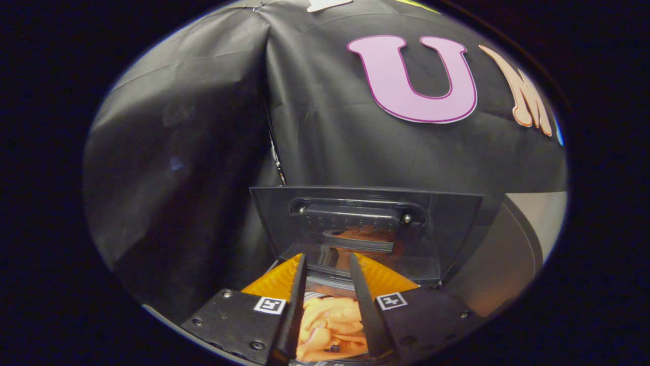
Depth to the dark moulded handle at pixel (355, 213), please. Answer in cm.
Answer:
20.1 cm
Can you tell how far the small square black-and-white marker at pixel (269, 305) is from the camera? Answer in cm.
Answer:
6.1 cm
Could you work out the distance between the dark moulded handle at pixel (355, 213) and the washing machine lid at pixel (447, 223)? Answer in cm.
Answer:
12.7 cm
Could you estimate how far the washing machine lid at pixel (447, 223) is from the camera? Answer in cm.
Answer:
17.6 cm
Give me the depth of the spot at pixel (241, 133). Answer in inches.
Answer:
12.4 in
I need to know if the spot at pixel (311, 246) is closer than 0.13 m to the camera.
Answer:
no
